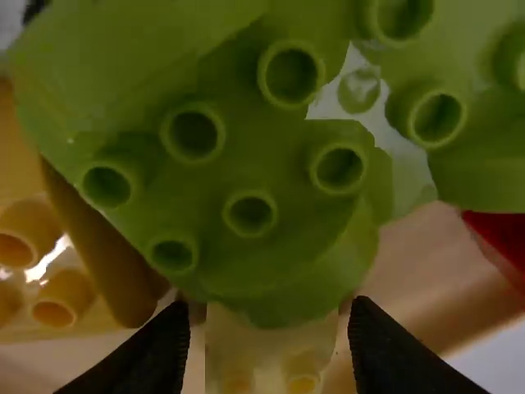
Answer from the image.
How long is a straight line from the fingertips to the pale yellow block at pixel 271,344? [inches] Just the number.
0.4

